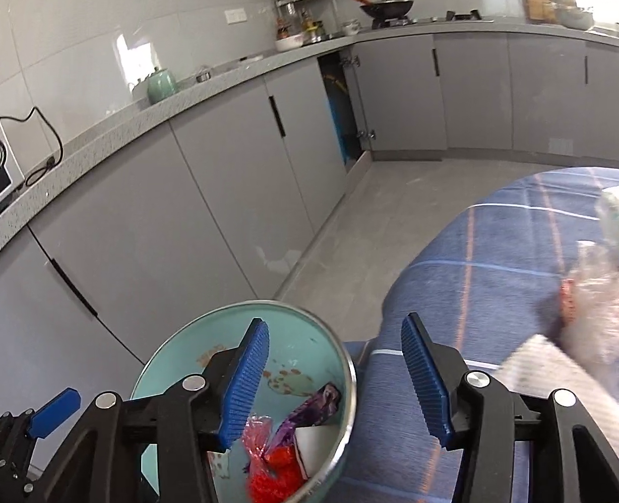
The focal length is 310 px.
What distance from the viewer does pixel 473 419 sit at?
62 millimetres

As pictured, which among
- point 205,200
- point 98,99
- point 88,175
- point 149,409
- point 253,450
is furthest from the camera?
point 98,99

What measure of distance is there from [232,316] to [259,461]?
0.641 feet

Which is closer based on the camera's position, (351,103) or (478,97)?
(478,97)

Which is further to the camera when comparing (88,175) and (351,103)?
(351,103)

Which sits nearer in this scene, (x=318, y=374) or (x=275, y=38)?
(x=318, y=374)

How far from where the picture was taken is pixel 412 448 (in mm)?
143

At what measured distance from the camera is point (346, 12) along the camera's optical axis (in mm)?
1668

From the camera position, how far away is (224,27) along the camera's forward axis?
51.52 inches

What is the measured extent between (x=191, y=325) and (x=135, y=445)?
0.25 meters

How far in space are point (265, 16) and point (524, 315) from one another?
82.31 inches

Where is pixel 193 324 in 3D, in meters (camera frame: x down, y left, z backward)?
(0.077, 0.123, -0.306)

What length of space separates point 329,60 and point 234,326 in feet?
5.36

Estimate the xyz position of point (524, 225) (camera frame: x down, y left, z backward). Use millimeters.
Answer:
(-25, -208, -249)

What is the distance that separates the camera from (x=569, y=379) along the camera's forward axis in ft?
0.38

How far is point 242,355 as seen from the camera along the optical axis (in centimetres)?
9.7

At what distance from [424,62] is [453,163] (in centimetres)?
58.7

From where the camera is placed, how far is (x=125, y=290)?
1.900 ft

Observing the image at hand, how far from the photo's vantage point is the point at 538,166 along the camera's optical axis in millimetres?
1319

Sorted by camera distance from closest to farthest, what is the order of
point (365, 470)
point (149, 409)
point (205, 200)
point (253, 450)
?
point (149, 409), point (365, 470), point (253, 450), point (205, 200)

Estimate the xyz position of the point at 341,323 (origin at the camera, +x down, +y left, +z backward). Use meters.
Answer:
(0.236, -0.102, -1.002)

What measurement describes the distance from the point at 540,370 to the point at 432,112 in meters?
1.62

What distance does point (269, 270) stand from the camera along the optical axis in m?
1.03
